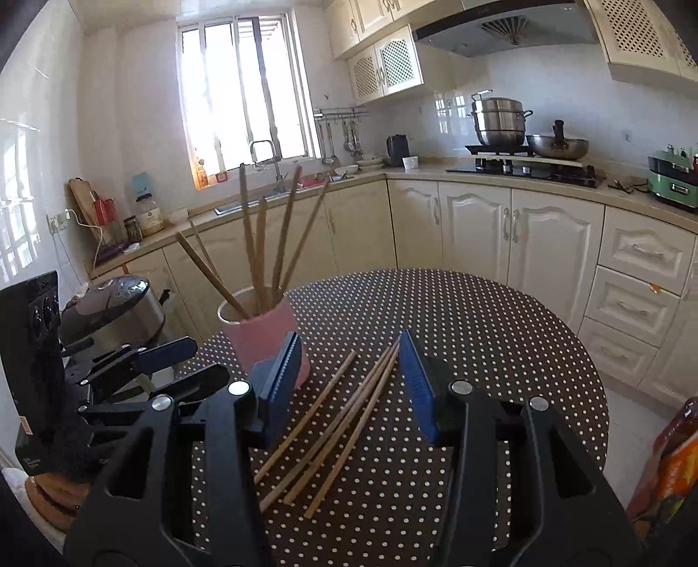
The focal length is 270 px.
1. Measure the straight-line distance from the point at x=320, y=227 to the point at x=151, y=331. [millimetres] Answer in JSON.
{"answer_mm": 1006}
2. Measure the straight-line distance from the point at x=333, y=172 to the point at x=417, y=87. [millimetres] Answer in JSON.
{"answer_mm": 863}
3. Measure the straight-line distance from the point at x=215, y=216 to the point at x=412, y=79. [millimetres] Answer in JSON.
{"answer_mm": 1408}
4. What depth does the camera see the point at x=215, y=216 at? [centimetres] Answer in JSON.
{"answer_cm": 120.8}
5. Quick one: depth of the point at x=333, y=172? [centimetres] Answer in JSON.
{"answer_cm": 188.0}
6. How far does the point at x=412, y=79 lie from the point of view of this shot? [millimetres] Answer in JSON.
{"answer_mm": 1335}
